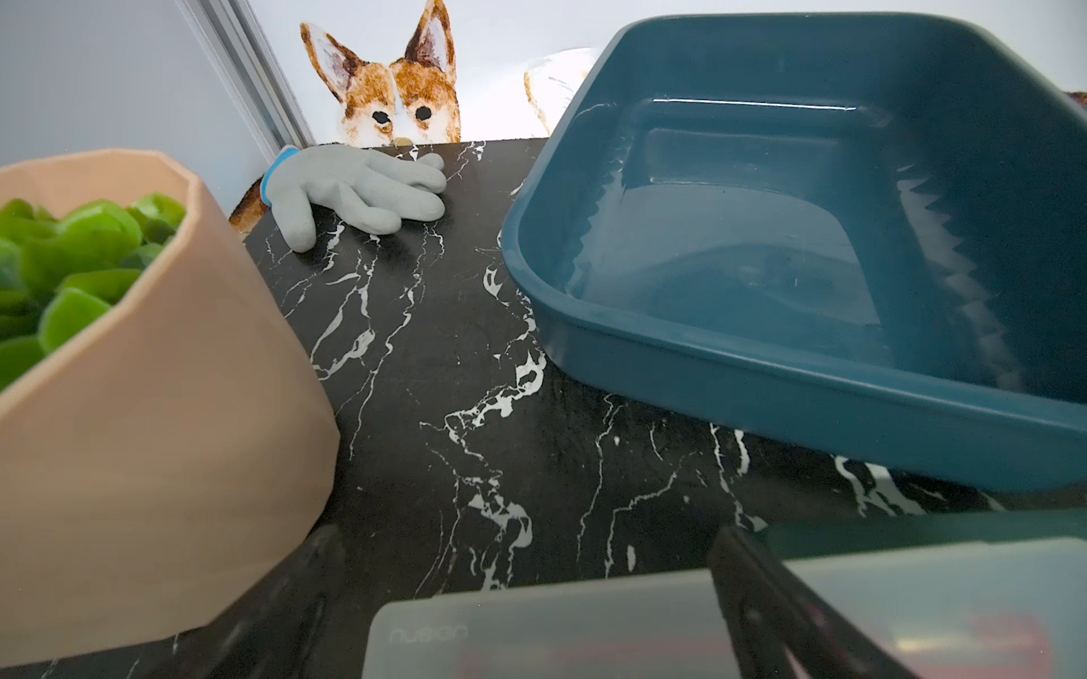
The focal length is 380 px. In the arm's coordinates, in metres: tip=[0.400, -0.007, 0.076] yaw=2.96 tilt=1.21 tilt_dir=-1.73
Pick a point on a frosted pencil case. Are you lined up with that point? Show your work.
Frosted pencil case: at (542, 635)
Going straight down, the gripper lands at: (539, 578)
Offset right in the image ≈ 0.000 m
Offset up in the image ≈ -0.013 m
Image right, in the arm's axes = (cos(yaw), sin(yaw)) = (cos(2.96), sin(2.96)) = (-0.984, 0.181)
Image up, in the arm's axes = (-sin(yaw), cos(yaw)) = (-0.181, -0.984)
Move = offset right * image right + offset up * image up = 0.000 * (-0.984, 0.181) + (-0.013) * (-0.181, -0.984) = (0.002, 0.013) m
Goal = tip + move = (0.400, -0.007) + (0.002, 0.013) = (0.402, 0.006) m
Length of the move = sqrt(0.002^2 + 0.013^2) = 0.013 m
Lined up (within 0.02 m)? 0.013 < 0.02, so yes
